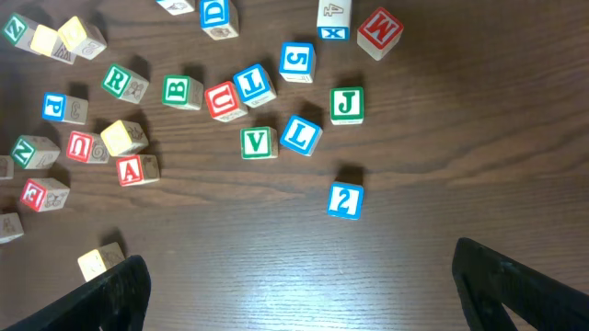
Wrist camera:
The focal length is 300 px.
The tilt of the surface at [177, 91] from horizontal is 0 deg.
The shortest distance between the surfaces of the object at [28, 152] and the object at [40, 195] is 0.5 inches.
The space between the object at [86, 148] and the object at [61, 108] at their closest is 0.7 inches.
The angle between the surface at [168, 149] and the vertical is 90 deg.
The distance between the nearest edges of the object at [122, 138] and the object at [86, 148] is 0.4 inches.
